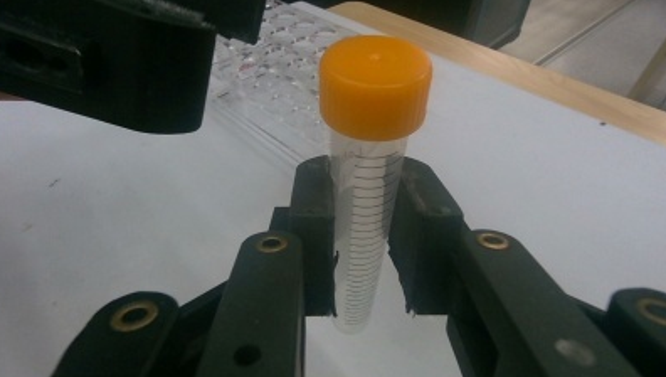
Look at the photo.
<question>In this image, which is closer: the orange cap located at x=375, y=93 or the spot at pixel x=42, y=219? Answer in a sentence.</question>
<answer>It looks like the orange cap located at x=375, y=93 is nearer.</answer>
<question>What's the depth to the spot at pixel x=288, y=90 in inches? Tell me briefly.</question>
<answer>9.5 inches.</answer>
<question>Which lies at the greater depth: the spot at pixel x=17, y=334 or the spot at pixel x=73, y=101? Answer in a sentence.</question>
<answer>My answer is the spot at pixel x=17, y=334.</answer>
